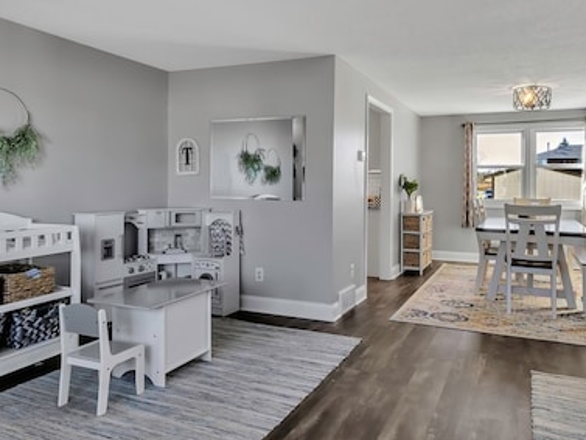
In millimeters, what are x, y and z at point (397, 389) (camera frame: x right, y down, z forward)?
(631, 1001, 2694)

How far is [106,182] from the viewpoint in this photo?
4.09 metres

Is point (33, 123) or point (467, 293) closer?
point (33, 123)

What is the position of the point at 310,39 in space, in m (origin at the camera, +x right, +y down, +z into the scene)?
(0.14, -1.41, 3.43)

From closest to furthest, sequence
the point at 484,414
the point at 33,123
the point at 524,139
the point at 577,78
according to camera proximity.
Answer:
the point at 484,414, the point at 33,123, the point at 577,78, the point at 524,139

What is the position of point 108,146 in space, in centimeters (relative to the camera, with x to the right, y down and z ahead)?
(-160, -65, 409)

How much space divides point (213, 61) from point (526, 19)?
2706 mm

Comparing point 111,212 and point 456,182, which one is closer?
point 111,212

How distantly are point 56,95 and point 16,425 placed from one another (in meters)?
2.36

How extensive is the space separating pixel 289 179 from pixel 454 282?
268 cm

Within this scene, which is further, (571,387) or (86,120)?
(86,120)

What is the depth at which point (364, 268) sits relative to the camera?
4724mm

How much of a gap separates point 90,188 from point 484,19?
334 centimetres

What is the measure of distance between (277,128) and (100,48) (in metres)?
1.62

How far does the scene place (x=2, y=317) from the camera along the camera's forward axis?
301 cm

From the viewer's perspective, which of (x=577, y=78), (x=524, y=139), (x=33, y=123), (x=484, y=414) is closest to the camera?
(x=484, y=414)

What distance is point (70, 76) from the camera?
147 inches

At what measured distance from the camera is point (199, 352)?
10.1 ft

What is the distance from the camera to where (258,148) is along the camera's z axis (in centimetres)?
427

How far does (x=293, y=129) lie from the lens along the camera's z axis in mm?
4081

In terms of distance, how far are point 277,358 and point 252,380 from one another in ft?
1.20

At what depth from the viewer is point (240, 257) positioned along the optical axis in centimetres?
442

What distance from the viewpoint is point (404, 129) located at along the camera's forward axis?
620 cm
